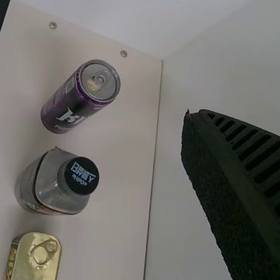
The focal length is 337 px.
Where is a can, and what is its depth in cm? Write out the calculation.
Pixel: (74, 100)
Edges: (64, 82), (94, 112)
Span in pixels = √((94 - 64)² + (112 - 82)²) = 42 px
True span ≈ 5.3 cm
Distance from the camera = focal length · true span / span in pixels = 337 · 5.3 / 42 = 42.5 cm
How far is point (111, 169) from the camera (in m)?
0.533
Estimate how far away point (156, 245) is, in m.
0.498
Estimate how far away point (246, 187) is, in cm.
7.6
